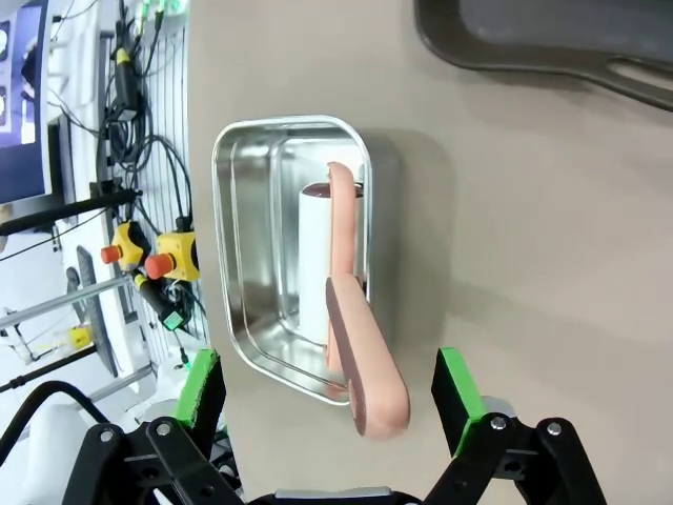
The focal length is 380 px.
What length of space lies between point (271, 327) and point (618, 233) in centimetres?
26.7

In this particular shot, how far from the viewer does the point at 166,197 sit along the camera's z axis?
0.661 metres

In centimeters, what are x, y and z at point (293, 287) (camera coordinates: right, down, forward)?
(-3.7, 2.4, 31.5)

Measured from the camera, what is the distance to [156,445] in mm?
82

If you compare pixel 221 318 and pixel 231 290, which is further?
pixel 221 318

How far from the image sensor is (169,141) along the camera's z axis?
616 millimetres

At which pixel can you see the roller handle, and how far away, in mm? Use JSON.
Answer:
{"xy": [363, 368], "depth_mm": 129}

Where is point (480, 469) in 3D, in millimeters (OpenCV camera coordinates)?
(34, 50, 77)

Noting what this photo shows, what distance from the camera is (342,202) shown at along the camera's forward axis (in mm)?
208

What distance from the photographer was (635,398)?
17.7 centimetres

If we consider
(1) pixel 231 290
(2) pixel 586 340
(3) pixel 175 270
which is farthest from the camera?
(3) pixel 175 270

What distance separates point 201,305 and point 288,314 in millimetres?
415

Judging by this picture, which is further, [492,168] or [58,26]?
[58,26]

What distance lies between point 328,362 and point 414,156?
0.142 m

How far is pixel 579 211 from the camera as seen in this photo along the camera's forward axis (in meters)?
0.180

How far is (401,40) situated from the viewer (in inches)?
8.34

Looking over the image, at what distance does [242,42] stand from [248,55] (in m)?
0.016

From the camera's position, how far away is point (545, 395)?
215mm
